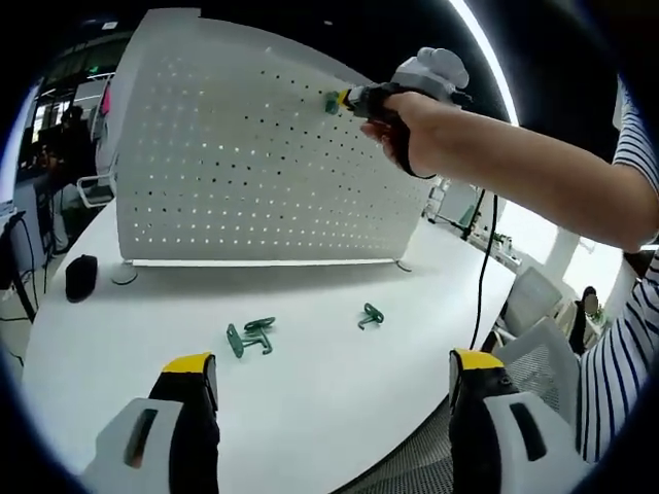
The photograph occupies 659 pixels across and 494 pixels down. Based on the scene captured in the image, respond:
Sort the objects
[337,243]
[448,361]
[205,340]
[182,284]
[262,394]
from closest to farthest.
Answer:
[262,394], [205,340], [182,284], [448,361], [337,243]

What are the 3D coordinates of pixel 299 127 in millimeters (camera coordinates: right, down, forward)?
(-52, -204, 309)

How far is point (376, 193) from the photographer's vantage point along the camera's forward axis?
473 millimetres

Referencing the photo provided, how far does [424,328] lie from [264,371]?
305 mm

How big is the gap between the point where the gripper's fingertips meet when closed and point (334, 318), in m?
0.221

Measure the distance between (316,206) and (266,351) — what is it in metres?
0.274

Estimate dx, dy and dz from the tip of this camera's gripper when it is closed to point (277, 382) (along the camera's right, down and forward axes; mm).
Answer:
(-57, 92, 81)

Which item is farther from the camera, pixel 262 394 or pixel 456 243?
pixel 456 243

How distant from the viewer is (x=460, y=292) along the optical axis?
59.6 cm

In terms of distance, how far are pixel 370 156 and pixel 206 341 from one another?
1.411 feet

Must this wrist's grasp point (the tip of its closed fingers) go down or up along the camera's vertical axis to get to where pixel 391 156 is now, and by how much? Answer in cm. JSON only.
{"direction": "up", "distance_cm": 16.1}

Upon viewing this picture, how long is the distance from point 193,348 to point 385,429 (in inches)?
9.35

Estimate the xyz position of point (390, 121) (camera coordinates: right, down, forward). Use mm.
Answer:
(70, -155, 217)

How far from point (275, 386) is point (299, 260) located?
29.5cm

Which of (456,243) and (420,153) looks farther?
(456,243)

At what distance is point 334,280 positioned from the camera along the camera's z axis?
0.445 metres

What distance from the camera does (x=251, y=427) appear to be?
0.477 feet

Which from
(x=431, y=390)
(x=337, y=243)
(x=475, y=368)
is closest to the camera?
(x=475, y=368)

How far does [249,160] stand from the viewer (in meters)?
0.297

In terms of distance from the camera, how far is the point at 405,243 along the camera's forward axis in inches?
25.09

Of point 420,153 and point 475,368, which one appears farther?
point 420,153

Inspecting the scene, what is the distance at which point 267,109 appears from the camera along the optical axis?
0.876 feet

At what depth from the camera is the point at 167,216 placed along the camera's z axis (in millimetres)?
265

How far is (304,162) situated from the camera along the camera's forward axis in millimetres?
347

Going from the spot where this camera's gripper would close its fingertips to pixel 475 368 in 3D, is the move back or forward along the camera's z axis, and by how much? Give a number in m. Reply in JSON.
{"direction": "back", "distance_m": 0.050}

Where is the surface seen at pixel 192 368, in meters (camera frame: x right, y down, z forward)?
(-0.064, 0.053, 0.074)

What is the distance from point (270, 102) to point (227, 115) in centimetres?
6.9
